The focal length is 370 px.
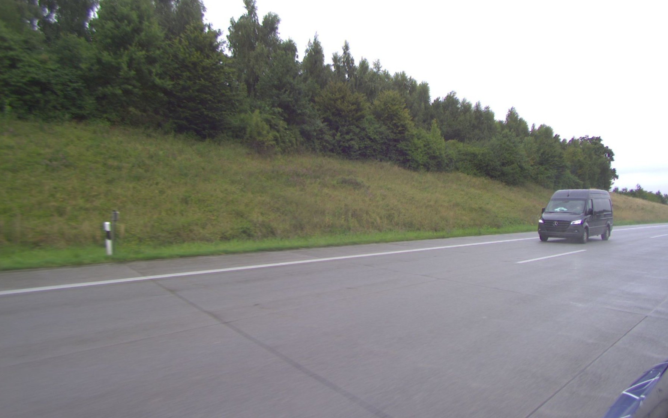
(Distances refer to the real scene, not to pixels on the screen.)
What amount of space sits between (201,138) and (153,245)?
1446cm

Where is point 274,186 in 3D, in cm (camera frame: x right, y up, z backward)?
(-342, 125, -2160)

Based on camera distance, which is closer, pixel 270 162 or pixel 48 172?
pixel 48 172

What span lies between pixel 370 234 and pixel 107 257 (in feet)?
42.7

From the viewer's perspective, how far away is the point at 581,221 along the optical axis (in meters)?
17.4

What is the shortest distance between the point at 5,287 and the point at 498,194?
41.7m

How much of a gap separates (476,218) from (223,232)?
69.3ft

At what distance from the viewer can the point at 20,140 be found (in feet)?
55.1

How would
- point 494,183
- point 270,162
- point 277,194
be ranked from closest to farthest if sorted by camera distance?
1. point 277,194
2. point 270,162
3. point 494,183

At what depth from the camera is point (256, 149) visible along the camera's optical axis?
27.7m

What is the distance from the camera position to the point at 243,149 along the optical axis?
2598cm

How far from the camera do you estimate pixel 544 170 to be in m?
59.7

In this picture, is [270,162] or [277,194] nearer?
[277,194]

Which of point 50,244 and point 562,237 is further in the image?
point 562,237

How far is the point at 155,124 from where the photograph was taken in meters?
24.9

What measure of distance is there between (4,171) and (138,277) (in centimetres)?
1131

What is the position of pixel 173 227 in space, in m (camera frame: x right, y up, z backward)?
(-6.31, -0.69, -14.65)

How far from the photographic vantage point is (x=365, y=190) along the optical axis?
26.7 m

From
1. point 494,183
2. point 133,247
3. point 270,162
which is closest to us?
point 133,247

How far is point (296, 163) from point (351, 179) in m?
4.35

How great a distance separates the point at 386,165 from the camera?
35790 mm

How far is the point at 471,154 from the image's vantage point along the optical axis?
47.2 m

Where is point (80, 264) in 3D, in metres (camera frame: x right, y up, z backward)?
(-6.44, -1.37, -9.49)
